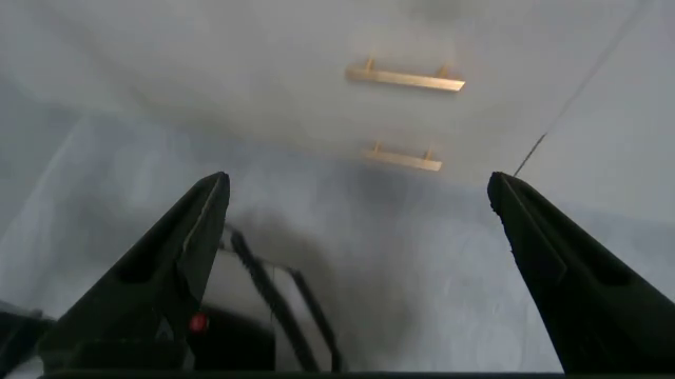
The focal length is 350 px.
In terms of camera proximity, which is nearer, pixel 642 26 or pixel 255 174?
pixel 642 26

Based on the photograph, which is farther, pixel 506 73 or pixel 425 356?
pixel 425 356

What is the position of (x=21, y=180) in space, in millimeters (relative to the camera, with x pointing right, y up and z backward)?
(-841, 19, -917)

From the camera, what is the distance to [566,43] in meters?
0.36

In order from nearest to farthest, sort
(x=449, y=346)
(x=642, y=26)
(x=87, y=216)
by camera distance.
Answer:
(x=642, y=26), (x=449, y=346), (x=87, y=216)

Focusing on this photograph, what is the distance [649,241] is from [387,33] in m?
0.64

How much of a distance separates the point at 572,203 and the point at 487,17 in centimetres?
50.4

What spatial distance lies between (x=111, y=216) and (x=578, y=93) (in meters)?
0.98

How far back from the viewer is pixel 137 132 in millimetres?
924

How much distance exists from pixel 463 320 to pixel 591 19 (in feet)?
1.69

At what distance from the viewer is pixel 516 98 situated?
458 millimetres

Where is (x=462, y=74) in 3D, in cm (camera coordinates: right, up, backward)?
(16.2, 14.6, -44.1)

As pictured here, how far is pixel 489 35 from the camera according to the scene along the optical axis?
0.37m

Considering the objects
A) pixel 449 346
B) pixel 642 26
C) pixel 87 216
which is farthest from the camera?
pixel 87 216

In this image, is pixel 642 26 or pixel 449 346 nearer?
pixel 642 26

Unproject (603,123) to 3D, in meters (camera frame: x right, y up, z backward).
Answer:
(0.358, 0.086, -0.457)

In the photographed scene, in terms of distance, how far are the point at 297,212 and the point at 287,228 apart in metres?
0.04

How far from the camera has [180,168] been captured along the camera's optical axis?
862 millimetres

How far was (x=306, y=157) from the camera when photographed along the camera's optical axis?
0.81m

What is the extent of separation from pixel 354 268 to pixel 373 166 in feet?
0.75

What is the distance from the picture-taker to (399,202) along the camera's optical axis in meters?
0.73

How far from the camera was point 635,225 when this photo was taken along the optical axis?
65.3cm

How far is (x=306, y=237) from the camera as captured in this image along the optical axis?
2.432ft
